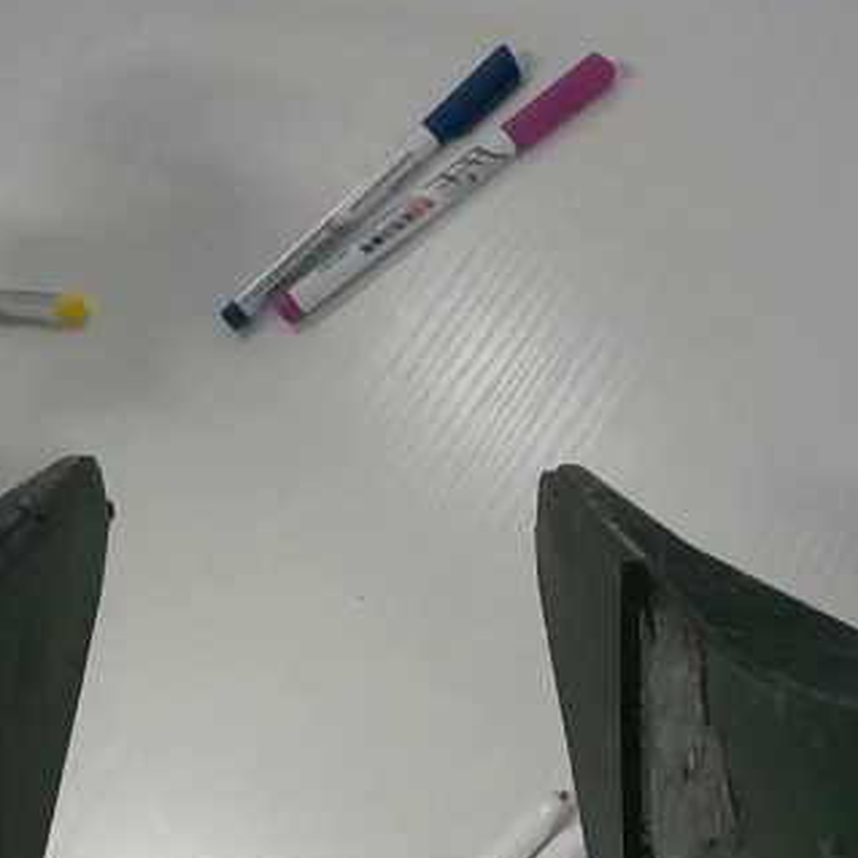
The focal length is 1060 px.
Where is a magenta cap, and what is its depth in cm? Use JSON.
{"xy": [592, 76], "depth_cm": 35.8}
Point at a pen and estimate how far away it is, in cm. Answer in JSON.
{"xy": [495, 76], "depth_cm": 37.7}
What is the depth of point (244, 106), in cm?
43.9
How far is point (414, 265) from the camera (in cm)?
36.4
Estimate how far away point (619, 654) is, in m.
0.105
